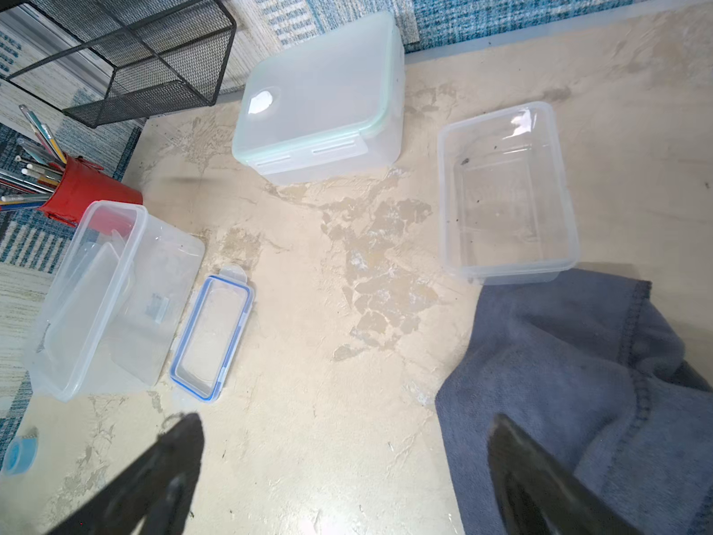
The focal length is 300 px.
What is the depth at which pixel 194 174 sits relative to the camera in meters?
0.499

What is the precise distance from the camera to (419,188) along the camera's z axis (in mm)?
321

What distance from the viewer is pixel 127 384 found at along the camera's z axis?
362 millimetres

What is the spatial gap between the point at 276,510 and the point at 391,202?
1.014 feet

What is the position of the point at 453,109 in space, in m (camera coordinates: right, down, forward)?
(0.105, -0.162, 0.331)

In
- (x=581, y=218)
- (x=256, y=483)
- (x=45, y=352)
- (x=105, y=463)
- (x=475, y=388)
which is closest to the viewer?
(x=475, y=388)

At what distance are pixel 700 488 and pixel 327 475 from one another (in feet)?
0.808

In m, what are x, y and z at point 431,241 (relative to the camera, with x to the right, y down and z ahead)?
(0.073, -0.024, 0.300)

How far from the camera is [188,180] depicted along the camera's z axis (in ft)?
1.643

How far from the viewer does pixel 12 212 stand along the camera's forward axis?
519 millimetres

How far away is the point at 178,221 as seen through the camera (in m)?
0.480

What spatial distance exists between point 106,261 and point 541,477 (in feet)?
1.760

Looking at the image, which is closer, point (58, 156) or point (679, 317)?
point (679, 317)

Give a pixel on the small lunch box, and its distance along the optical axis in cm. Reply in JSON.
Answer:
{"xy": [506, 194], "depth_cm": 28.3}

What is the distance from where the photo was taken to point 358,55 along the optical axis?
0.306 metres

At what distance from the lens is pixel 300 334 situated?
1.083 ft

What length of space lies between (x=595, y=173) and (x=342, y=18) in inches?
13.52

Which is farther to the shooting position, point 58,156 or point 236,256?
point 58,156
